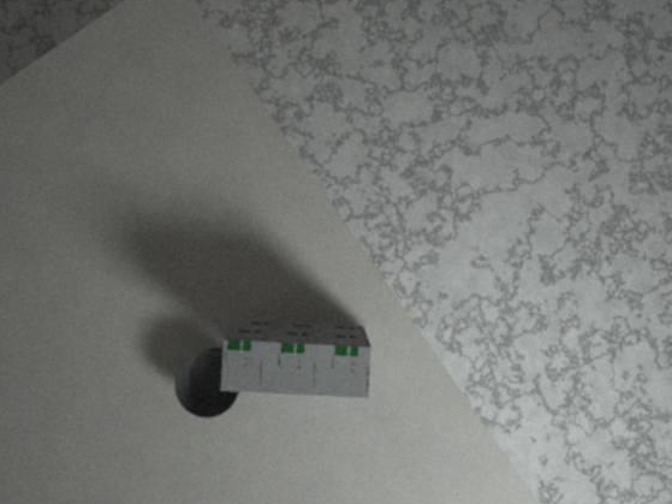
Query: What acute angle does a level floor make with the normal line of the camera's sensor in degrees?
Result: 89
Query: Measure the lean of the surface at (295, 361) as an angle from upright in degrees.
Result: 90
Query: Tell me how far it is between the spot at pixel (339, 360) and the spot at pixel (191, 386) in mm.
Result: 314
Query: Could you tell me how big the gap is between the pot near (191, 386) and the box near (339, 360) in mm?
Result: 9
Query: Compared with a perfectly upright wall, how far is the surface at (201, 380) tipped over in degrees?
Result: 90
